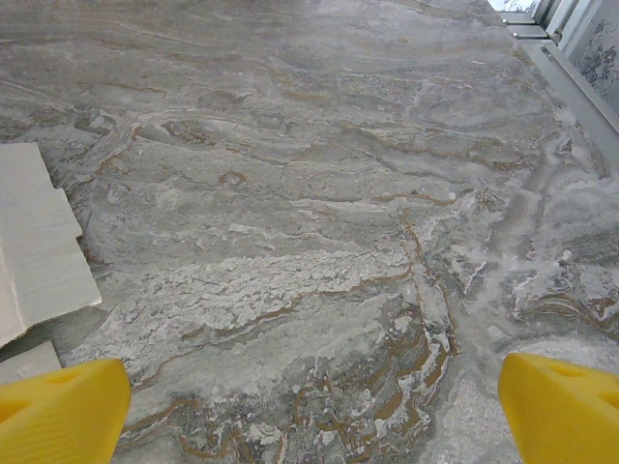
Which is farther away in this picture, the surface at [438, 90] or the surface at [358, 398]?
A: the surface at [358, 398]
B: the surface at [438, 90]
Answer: B
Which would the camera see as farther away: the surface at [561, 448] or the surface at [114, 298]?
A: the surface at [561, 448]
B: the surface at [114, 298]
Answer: B
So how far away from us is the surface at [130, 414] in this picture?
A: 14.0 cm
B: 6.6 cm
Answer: A
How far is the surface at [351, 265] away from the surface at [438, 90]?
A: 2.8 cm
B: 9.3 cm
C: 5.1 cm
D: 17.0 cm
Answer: D
